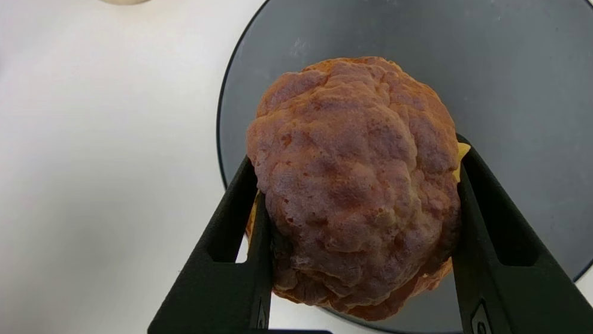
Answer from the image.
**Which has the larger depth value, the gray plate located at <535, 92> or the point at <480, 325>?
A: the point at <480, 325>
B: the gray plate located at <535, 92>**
B

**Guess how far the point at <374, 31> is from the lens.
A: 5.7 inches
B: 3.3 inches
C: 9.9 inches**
C

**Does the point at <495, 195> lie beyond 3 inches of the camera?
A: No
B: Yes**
B

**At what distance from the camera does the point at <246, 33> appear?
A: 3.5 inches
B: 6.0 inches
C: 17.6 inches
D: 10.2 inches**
D

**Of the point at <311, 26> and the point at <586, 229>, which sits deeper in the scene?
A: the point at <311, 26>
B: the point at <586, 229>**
A

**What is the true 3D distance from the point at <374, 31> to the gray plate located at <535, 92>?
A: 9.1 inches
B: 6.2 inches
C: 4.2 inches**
C

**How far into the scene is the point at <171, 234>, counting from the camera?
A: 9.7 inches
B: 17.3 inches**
A

